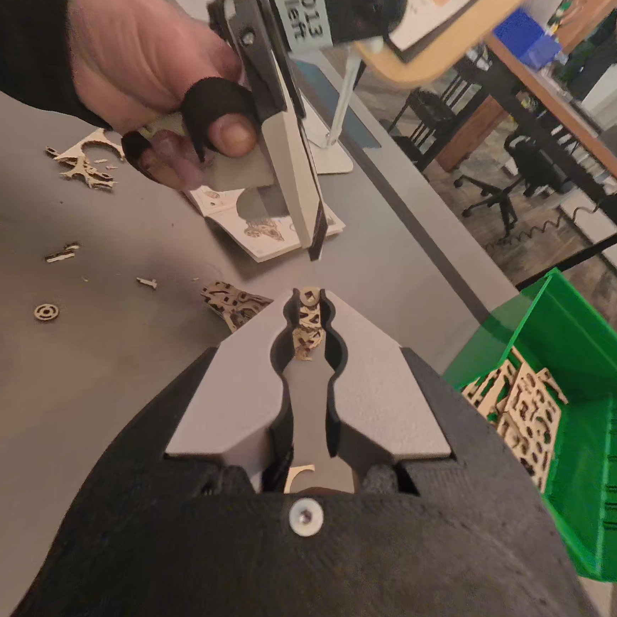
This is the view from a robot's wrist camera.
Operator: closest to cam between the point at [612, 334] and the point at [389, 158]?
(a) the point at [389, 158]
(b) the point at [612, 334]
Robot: (b) the point at [612, 334]
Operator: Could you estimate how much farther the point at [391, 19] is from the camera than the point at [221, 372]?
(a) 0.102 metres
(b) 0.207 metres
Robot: (a) 0.102 metres
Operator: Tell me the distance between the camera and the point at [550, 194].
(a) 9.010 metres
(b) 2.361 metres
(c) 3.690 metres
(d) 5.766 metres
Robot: (c) 3.690 metres
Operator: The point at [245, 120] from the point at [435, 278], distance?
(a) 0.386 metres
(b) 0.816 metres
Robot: (a) 0.386 metres
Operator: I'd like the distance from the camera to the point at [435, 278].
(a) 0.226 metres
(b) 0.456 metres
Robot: (b) 0.456 metres
